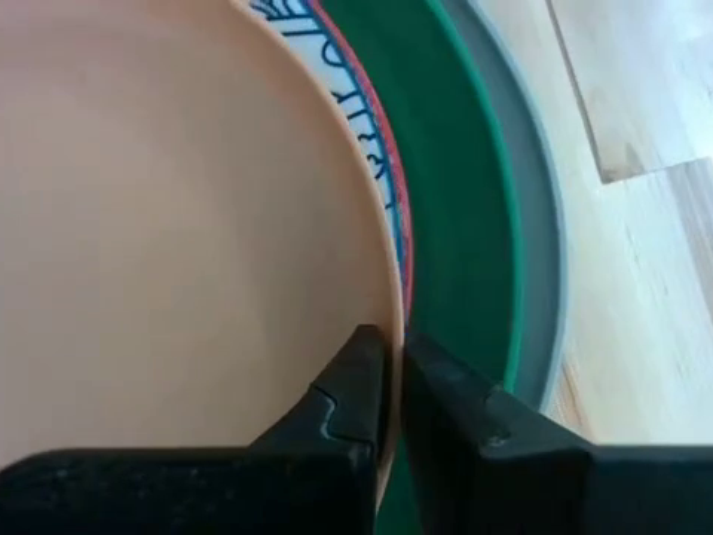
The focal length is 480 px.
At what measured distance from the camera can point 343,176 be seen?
11.4 cm

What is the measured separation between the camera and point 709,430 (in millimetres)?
163

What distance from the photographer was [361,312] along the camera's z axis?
115 mm

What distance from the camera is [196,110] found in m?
0.124

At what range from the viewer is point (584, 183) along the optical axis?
16.7 centimetres

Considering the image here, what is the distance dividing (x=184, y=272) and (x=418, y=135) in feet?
0.238

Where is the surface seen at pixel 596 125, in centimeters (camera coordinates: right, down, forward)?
(8.4, -5.0, 16.9)

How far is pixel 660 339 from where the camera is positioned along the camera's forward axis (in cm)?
16.4

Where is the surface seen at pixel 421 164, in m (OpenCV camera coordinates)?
(0.017, -0.028, 0.130)

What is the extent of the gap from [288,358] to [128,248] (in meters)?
0.052

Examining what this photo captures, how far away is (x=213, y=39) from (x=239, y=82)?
0.012 metres

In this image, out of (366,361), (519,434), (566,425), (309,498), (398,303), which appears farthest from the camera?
(566,425)

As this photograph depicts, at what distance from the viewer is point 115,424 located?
12.8 centimetres

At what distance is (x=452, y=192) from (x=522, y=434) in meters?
0.078

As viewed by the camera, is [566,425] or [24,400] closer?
[24,400]

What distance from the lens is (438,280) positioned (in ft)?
0.421

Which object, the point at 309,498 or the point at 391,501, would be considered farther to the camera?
the point at 391,501

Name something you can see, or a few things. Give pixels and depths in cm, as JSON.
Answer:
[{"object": "grey plate", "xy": [538, 223], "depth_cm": 14.5}, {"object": "top salmon-pink plate", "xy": [109, 223], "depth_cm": 13.0}, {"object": "dark green plate", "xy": [464, 193], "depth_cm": 12.6}]
